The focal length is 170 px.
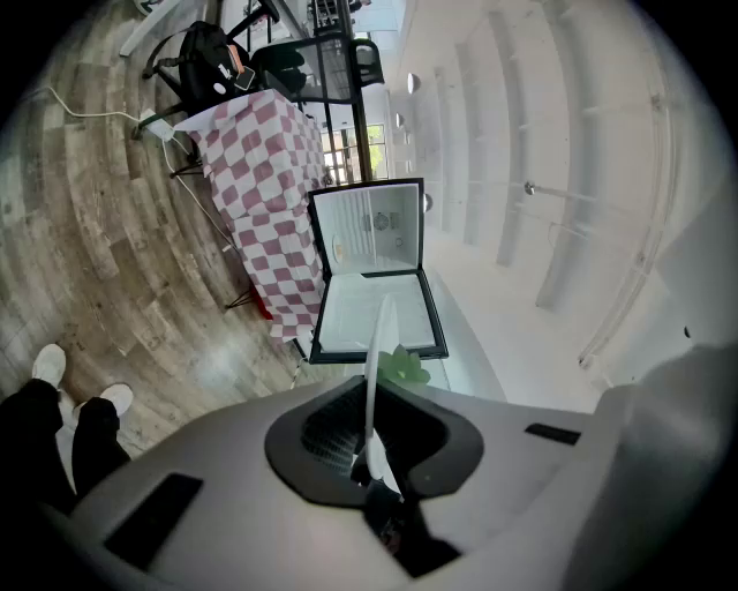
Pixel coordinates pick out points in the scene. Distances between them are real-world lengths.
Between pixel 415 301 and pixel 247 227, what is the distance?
2.368 feet

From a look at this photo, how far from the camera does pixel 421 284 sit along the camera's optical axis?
703mm

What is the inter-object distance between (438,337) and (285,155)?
2.628 feet

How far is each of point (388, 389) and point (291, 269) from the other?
0.708 meters

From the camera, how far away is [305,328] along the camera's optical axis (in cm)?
86.0

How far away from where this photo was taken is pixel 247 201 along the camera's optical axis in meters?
0.532

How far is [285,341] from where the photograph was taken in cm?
87.0

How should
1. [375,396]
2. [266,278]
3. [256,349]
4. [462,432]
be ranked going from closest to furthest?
[462,432], [375,396], [266,278], [256,349]

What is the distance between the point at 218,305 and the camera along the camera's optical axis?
883mm

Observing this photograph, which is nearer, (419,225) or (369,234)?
(419,225)

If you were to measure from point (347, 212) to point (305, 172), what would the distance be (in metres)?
0.288

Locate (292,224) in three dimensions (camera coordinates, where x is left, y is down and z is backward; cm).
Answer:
(28.1, -25.2, -58.0)

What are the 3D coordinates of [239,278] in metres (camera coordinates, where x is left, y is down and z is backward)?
(0.916, -0.105, -1.060)

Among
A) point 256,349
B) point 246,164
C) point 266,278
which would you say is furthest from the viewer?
point 256,349

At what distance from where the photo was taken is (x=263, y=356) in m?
1.265

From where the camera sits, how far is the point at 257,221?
0.569 m

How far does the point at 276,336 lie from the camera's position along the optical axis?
2.779 ft

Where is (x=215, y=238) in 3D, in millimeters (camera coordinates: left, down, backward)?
(964, -347, -852)

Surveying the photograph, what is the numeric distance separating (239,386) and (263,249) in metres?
1.001

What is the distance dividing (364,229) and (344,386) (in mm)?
892

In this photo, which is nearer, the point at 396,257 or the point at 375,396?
the point at 375,396

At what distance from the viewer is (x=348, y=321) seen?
587 millimetres

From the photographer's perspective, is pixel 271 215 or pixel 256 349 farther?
pixel 256 349
